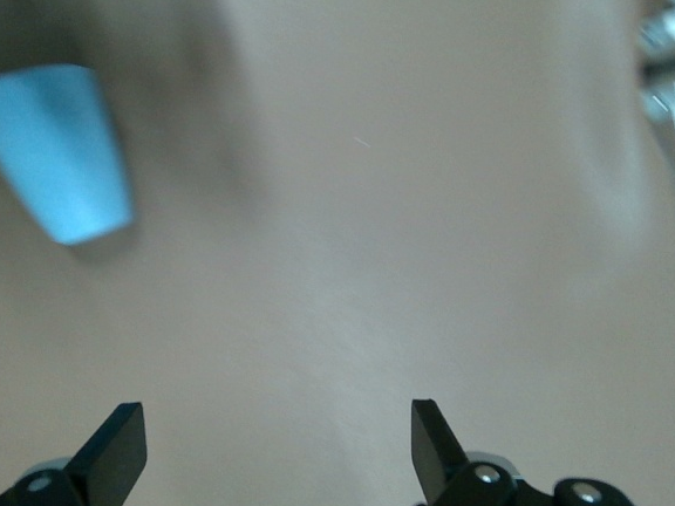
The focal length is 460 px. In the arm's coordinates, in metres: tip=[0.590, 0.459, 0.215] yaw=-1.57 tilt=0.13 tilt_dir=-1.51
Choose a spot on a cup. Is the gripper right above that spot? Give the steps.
Cup: at (49, 154)
Spot straight below the gripper: (260, 288)
Gap right in the image ≈ -0.130 m
Gap up in the image ≈ 0.104 m
Image right, in the arm's axes = (cos(yaw), sin(yaw)) = (cos(-1.57), sin(-1.57)) = (0.001, -1.000)
Image up, in the arm's axes = (-sin(yaw), cos(yaw)) = (1.000, 0.001)
Move = gap right × image right + gap up × image up = -0.130 × (0.001, -1.000) + 0.104 × (1.000, 0.001) = (0.104, 0.130) m
Goal = tip + move = (0.590, 0.459) + (0.104, 0.130) = (0.694, 0.589) m
Length of the move = √(0.104² + 0.130²) = 0.166 m
Lined up (within 0.02 m)? 0.166 ≥ 0.02, so no
